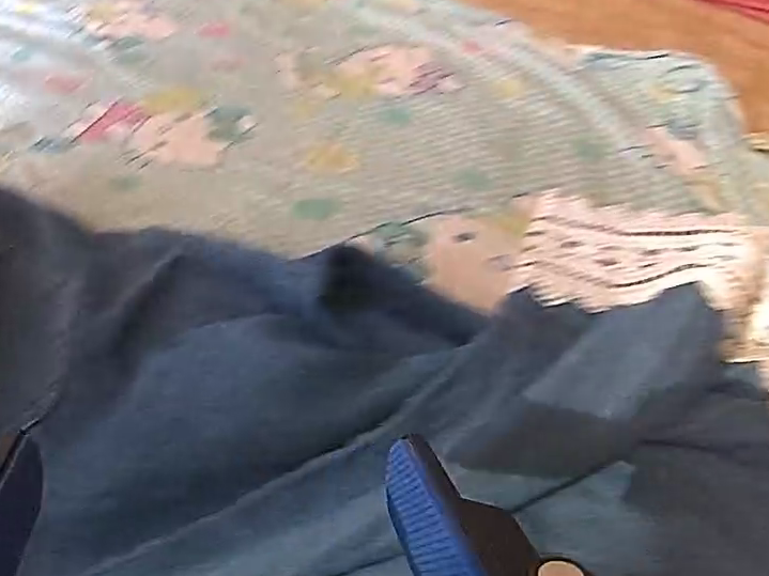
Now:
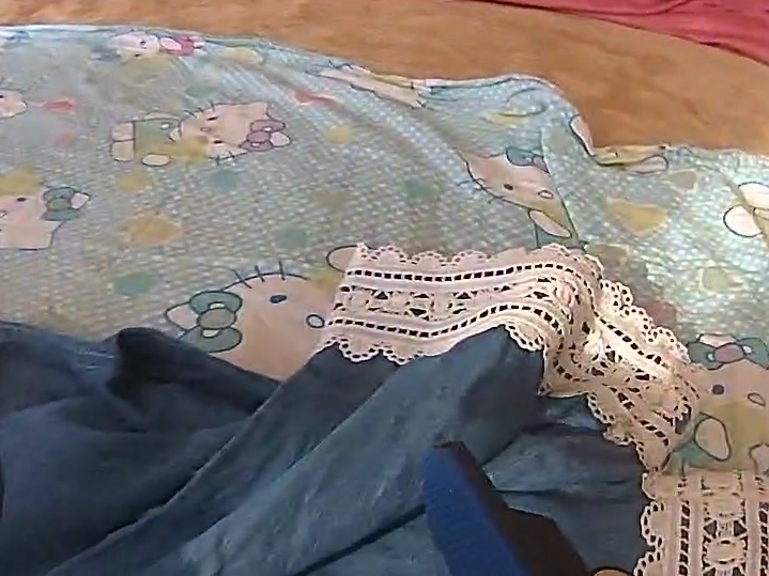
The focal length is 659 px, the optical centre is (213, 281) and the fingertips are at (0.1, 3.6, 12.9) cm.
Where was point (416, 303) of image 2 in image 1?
[606, 254]
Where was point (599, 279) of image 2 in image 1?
out of view
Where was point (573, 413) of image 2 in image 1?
[745, 378]
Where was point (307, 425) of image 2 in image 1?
[521, 361]
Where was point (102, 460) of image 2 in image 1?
[312, 379]
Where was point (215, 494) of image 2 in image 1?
[431, 422]
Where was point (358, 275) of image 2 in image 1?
[547, 221]
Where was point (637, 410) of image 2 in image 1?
out of view
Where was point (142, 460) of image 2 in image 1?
[357, 381]
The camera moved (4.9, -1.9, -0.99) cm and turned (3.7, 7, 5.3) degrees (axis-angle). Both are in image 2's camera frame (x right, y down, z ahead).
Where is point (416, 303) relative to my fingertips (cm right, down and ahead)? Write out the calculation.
In image 1: (606, 254)
Lens distortion: too large to triangulate
Depth ≈ 28.3 cm
Right of the camera ≈ 9.1 cm
Down from the camera ≈ 1.0 cm
Offset = (right, down, depth) - fingertips = (9.1, 1.0, 28.3) - (0.1, 3.6, 12.9) = (9.0, -2.6, 15.4) cm
Would the fingertips close on that exact spot? no
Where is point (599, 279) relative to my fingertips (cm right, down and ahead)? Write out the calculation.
In image 1: out of view, so can't triangulate
Depth ≈ 25.6 cm
Right of the camera ≈ 17.1 cm
Down from the camera ≈ -0.1 cm
Offset = (right, down, depth) - fingertips = (17.1, -0.1, 25.6) - (0.1, 3.6, 12.9) = (17.0, -3.7, 12.7) cm
Would the fingertips close on that exact spot? no
